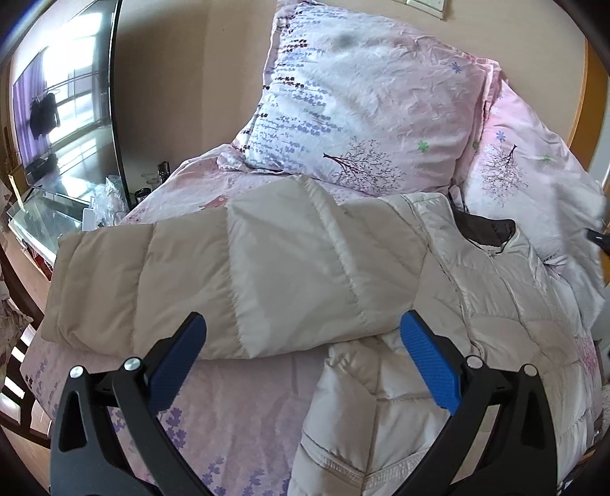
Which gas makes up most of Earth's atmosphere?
Nitrogen

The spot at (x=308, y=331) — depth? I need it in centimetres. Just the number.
16.1

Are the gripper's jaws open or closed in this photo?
The gripper is open, with its two fingers spread wide apart.

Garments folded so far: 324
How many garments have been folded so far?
324 garments

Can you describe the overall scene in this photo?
A cream quilted jacket lies spread out on a bed with one sleeve stretched to the left. Floral pillows rest against the wall behind it, and a large glossy screen stands at the left. The two black fingers of a gripper, with blue inner pads, reach in from the bottom.

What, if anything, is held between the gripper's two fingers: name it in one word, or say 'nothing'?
Nothing

